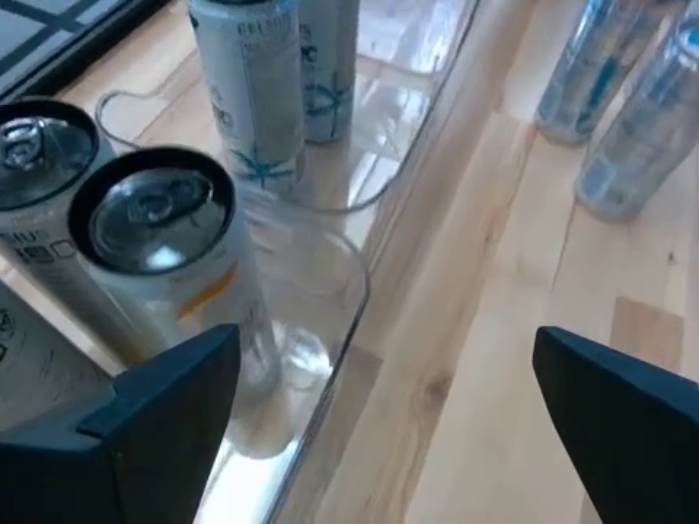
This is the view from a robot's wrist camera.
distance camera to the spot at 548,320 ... 13 in.
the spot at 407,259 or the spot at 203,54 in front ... The spot at 203,54.
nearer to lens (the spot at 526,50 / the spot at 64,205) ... The spot at 64,205.
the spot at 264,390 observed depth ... 11 in.
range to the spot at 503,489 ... 10 in.
